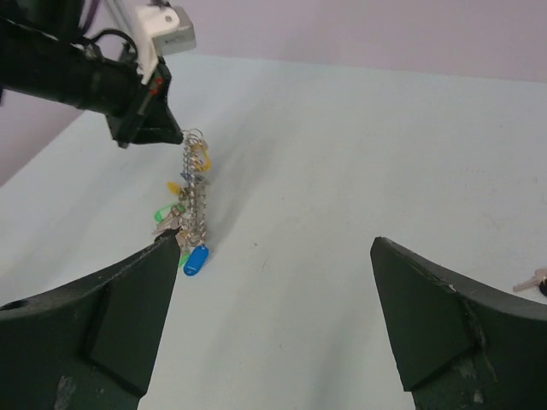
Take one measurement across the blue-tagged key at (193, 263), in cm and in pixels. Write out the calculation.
Physical size ~ 4.7 cm
Edges: (186, 274), (205, 246)
Size in pixels = sqrt((205 - 186)**2 + (274 - 246)**2) = 34 px
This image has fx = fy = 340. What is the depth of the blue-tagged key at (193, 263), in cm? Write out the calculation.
Depth = focal length * physical size / size in pixels = 340 * 4.7 / 34 = 47.0 cm
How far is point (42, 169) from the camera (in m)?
0.681
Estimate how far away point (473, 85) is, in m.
0.595
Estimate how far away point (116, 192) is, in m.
0.598
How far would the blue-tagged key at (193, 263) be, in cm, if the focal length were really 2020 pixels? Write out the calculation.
Depth = focal length * physical size / size in pixels = 2020 * 4.7 / 34 = 279.2 cm
